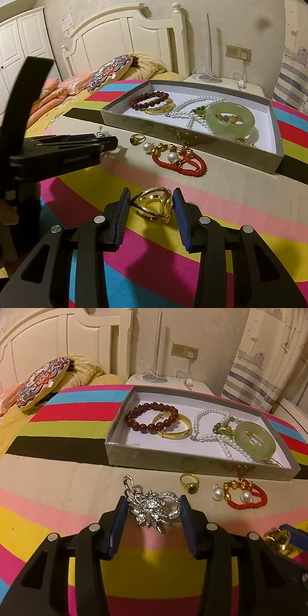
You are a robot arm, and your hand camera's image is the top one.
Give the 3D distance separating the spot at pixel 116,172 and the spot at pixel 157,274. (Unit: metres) 0.126 meters.
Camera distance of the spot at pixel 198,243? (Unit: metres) 0.064 meters.
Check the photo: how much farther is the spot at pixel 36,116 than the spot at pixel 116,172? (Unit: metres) 0.673 meters.
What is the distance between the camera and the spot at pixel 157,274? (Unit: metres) 0.092 meters.
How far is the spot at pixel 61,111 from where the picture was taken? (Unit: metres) 0.838 meters.
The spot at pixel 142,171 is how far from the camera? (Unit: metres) 0.175 meters.
